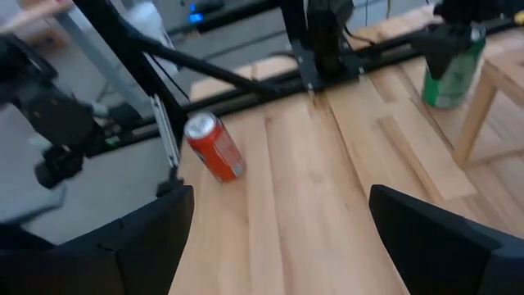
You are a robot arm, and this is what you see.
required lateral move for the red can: left
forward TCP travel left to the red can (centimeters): 30.0
